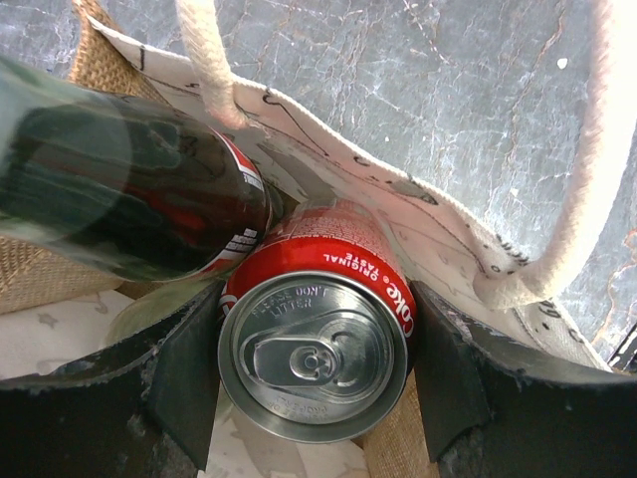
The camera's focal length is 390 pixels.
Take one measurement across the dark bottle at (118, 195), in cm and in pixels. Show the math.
Physical size ≈ 4.5 cm
Opposite edges: (97, 268), (146, 101)
Size in the image = √((146 − 97)² + (268 − 101)²) = 174 px
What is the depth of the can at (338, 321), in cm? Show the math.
Physical size ≈ 5.5 cm
Opposite edges: (225, 321), (413, 321)
Size in the image = 413 − 225 = 188 px
Depth = focal length × physical size / size in the image = 390 × 5.5 / 188 = 11.4 cm
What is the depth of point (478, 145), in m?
0.271
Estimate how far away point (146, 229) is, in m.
0.096
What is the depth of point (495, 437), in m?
0.069
